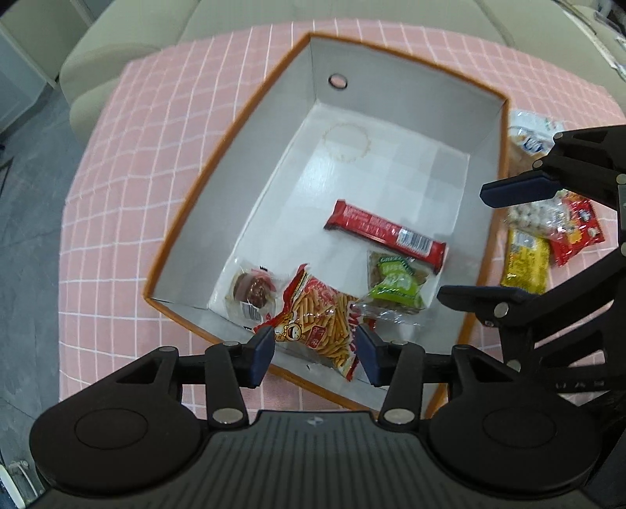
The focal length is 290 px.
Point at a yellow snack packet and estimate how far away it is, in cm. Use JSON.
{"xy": [527, 260], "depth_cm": 26.0}
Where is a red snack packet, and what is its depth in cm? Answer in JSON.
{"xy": [348, 218], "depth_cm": 28.0}
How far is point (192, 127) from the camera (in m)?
0.337
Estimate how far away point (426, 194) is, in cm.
29.6
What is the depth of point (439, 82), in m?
0.227
